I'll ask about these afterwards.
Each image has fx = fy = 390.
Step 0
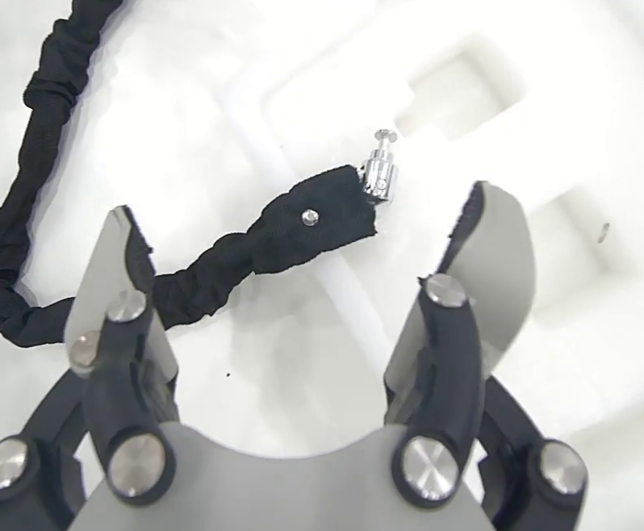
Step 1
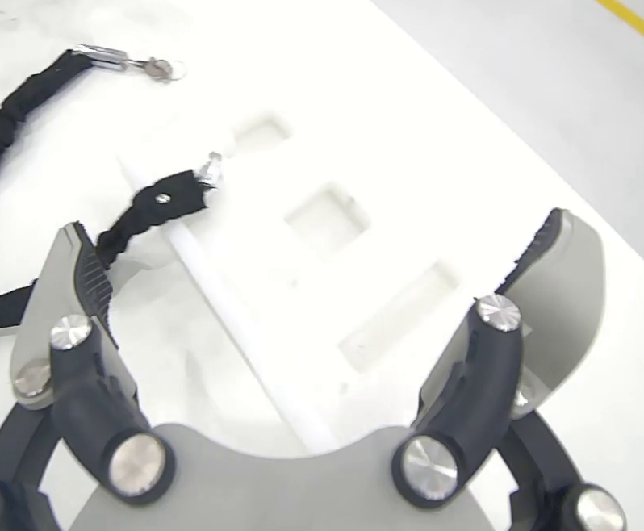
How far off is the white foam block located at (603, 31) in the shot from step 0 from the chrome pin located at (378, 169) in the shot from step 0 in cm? Looks like 12.6 cm.
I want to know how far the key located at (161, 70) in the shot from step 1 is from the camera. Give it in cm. Looks like 33.3 cm.
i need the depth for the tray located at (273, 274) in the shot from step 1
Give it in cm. About 26.2 cm from the camera.
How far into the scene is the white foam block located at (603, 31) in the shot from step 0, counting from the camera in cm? Around 16.4 cm.
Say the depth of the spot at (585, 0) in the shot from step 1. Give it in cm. Approximately 132.2 cm.
